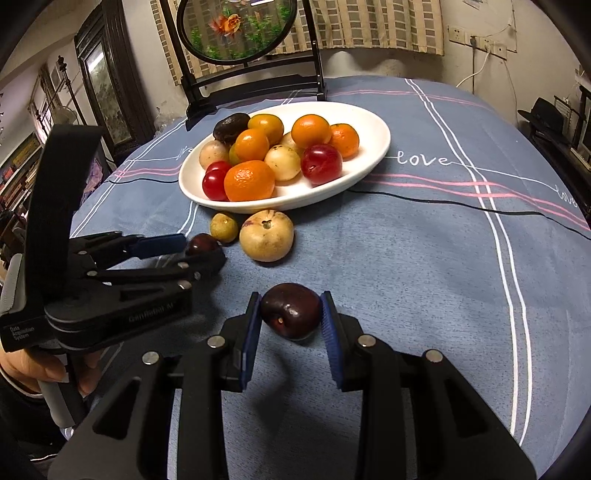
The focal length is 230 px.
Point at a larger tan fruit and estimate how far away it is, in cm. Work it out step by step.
Location: (266, 240)
Opposite edges: (240, 232), (293, 239)
Apparent size = √((293 − 240)² + (239 − 232)²) = 53 px
Actual size ≈ 3.9 cm
Distance = focal length × actual size / apparent size = 230 × 3.9 / 53 = 16.9 cm
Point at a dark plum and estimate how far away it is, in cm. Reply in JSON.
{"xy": [201, 241], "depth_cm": 16.9}
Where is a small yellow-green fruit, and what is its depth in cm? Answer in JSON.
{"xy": [224, 228], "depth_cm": 18.3}
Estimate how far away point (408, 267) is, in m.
0.144
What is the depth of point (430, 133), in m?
0.249
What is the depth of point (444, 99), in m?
0.329
